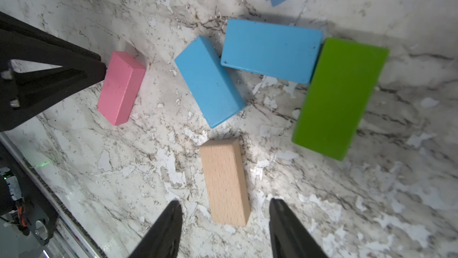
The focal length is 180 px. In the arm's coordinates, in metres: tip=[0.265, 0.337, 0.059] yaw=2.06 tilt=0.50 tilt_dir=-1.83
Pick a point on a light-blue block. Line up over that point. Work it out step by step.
Light-blue block: pixel (215, 93)
Where the gripper would land: (246, 170)
Offset right in the image ≈ -0.021 m
Offset up in the image ≈ 0.054 m
Image right, in the arm's axes = (cos(yaw), sin(yaw)) = (cos(2.06), sin(2.06)) = (-0.470, 0.883)
Image up, in the arm's axes = (-sin(yaw), cos(yaw)) = (-0.883, -0.470)
Move = offset right · image right + offset up · image up = -0.021 · (-0.470, 0.883) + 0.054 · (-0.883, -0.470) = (-0.038, -0.044) m
Target = tip + move = (0.265, 0.337) + (-0.038, -0.044) = (0.227, 0.293) m
Distance to move = √((-0.038)² + (-0.044)²) = 0.058 m
Lined up to begin with (within 0.02 m)? 0.058 ≥ 0.02, so no
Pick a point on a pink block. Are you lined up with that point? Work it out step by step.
Pink block: pixel (125, 71)
Where the gripper would land: (246, 170)
Offset right in the image ≈ -0.107 m
Offset up in the image ≈ 0.071 m
Image right, in the arm's axes = (cos(yaw), sin(yaw)) = (cos(2.06), sin(2.06)) = (-0.470, 0.883)
Image up, in the arm's axes = (-sin(yaw), cos(yaw)) = (-0.883, -0.470)
Move = offset right · image right + offset up · image up = -0.107 · (-0.470, 0.883) + 0.071 · (-0.883, -0.470) = (-0.012, -0.128) m
Target = tip + move = (0.265, 0.337) + (-0.012, -0.128) = (0.253, 0.209) m
Distance to move = √((-0.012)² + (-0.128)²) = 0.129 m
Lined up (within 0.02 m)? 0.129 ≥ 0.02, so no
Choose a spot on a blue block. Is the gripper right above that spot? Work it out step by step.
Blue block: pixel (275, 50)
Where the gripper would land: (246, 170)
Offset right in the image ≈ 0.019 m
Offset up in the image ≈ 0.080 m
Image right, in the arm's axes = (cos(yaw), sin(yaw)) = (cos(2.06), sin(2.06)) = (-0.470, 0.883)
Image up, in the arm's axes = (-sin(yaw), cos(yaw)) = (-0.883, -0.470)
Move = offset right · image right + offset up · image up = 0.019 · (-0.470, 0.883) + 0.080 · (-0.883, -0.470) = (-0.080, -0.021) m
Target = tip + move = (0.265, 0.337) + (-0.080, -0.021) = (0.185, 0.316) m
Distance to move = √((-0.080)² + (-0.021)²) = 0.083 m
Lined up (within 0.02 m)? 0.083 ≥ 0.02, so no
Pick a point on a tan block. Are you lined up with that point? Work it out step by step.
Tan block: pixel (221, 156)
Where the gripper would land: (246, 170)
Offset right in the image ≈ -0.017 m
Offset up in the image ≈ 0.011 m
Image right, in the arm's axes = (cos(yaw), sin(yaw)) = (cos(2.06), sin(2.06)) = (-0.470, 0.883)
Image up, in the arm's axes = (-sin(yaw), cos(yaw)) = (-0.883, -0.470)
Move = offset right · image right + offset up · image up = -0.017 · (-0.470, 0.883) + 0.011 · (-0.883, -0.470) = (-0.002, -0.020) m
Target = tip + move = (0.265, 0.337) + (-0.002, -0.020) = (0.263, 0.317) m
Distance to move = √((-0.002)² + (-0.020)²) = 0.02010 m
Lined up (within 0.02 m)? 0.02010 ≥ 0.02, so no
